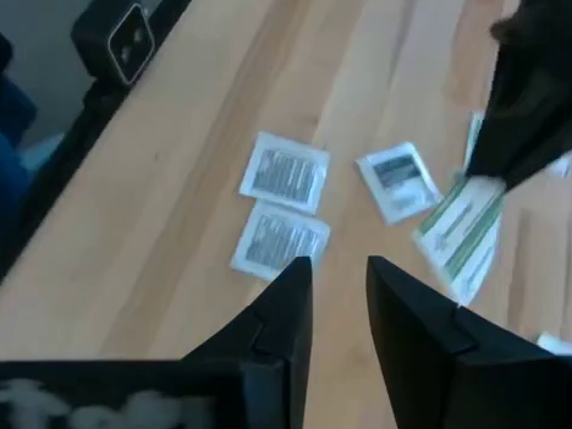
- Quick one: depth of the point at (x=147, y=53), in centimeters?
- 29.8 cm.
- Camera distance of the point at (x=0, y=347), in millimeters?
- 235 mm.
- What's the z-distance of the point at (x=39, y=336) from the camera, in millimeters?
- 239 mm.
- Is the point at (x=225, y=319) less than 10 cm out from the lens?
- No.
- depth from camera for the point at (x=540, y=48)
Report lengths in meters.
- 0.151 m.
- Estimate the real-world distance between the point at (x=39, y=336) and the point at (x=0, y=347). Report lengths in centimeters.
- 2.0 cm.
